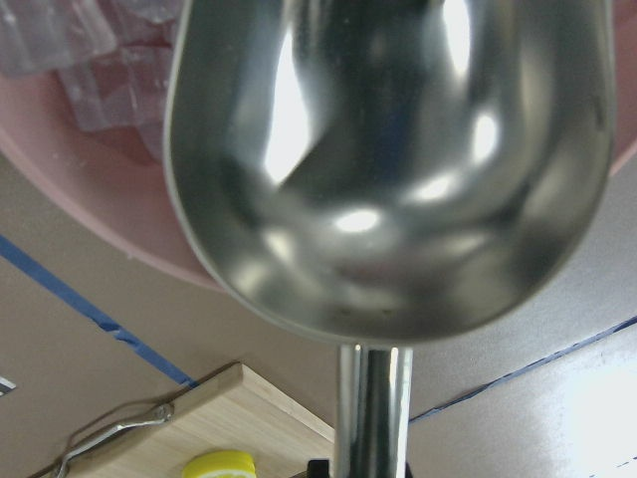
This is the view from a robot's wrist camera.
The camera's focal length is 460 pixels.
Query: The spot at pixel x=113, y=352 is how far from the camera, in cm?
Result: Approximately 29.7 centimeters.
Query: The spot at pixel x=403, y=344 is how far from the camera, in cm?
Result: Approximately 11.0 centimeters.
Query: The spot at pixel x=30, y=336 is how far from the camera, in cm?
Result: Approximately 27.4 centimeters.
Query: The spot at pixel x=477, y=33 is how far from the camera, in cm?
Result: Approximately 12.2 centimeters.
